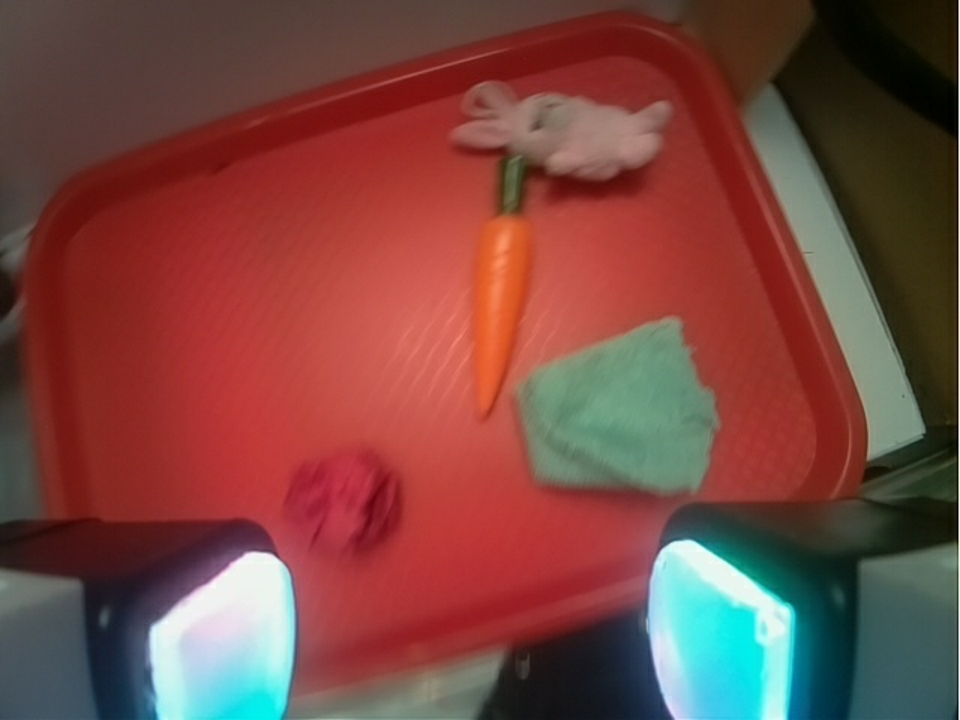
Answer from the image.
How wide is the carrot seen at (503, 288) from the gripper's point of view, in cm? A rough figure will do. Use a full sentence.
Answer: The real-world width of the carrot seen at (503, 288) is close to 3 centimeters.
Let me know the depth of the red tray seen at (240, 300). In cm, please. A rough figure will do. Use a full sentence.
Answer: From where the picture was taken, the red tray seen at (240, 300) is about 27 centimeters away.
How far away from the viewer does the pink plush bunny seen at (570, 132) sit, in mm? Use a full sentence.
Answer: Looking through the camera, the pink plush bunny seen at (570, 132) is about 244 millimeters away.
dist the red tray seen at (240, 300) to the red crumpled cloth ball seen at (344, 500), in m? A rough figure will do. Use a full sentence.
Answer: The vector from the red tray seen at (240, 300) to the red crumpled cloth ball seen at (344, 500) has a length of 0.13 meters.
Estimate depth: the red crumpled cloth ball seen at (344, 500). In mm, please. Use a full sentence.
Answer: The red crumpled cloth ball seen at (344, 500) appears at a camera distance of 217 millimeters.
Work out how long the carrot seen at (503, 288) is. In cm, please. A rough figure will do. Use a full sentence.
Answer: In the real world, the longest dimension of the carrot seen at (503, 288) is about 13 centimeters.
